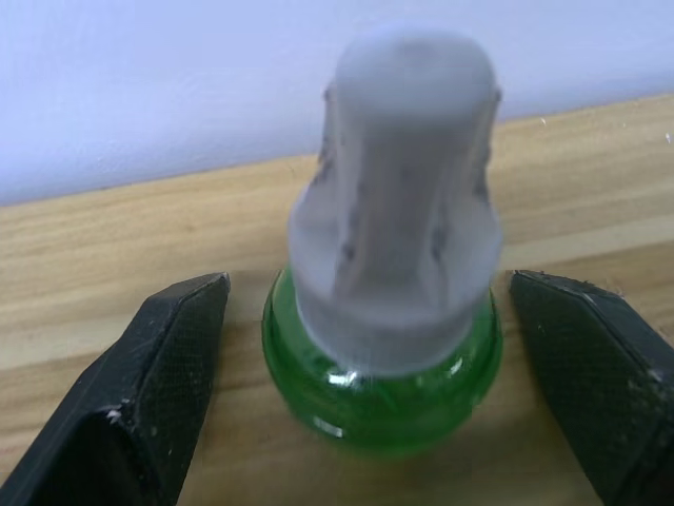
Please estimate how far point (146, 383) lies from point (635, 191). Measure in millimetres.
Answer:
about 139 millimeters
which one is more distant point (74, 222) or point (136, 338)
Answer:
point (74, 222)
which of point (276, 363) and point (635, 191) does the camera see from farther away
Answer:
point (635, 191)
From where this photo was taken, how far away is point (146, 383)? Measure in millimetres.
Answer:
about 61 millimeters
